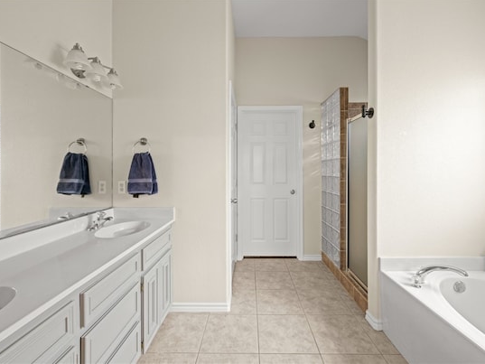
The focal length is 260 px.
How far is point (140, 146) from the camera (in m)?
2.19
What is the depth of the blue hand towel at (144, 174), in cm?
206.8
